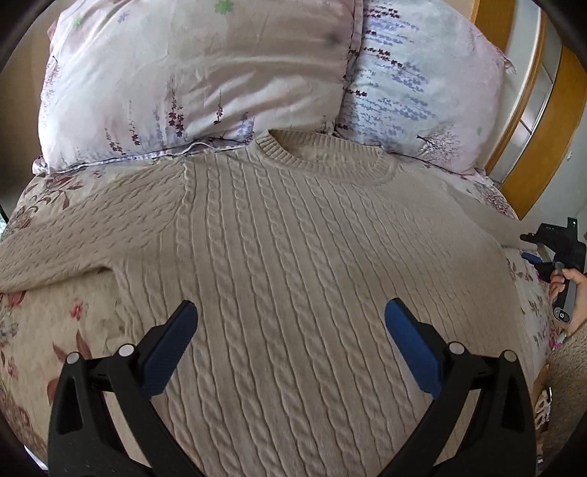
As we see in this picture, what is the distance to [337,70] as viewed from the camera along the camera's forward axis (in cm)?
26.3

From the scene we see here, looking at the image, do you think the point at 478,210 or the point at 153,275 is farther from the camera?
the point at 478,210

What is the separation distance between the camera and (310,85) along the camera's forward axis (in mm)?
256

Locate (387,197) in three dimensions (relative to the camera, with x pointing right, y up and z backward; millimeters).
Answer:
(128, 57, -280)

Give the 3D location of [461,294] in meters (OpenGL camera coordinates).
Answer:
(0.196, -0.062, -0.201)

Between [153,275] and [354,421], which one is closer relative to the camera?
[354,421]

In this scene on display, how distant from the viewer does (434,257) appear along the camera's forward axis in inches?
8.99

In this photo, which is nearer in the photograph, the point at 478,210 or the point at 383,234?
the point at 383,234

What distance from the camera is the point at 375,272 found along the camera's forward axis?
0.20m

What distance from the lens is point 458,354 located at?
0.186 feet

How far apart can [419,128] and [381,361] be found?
0.38m

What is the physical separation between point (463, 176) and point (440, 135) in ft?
0.58

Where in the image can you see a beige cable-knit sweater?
(294,257)

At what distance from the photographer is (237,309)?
15.9cm

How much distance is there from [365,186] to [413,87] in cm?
21.4

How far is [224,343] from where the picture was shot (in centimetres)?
14.1

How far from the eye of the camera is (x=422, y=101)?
28.8 cm
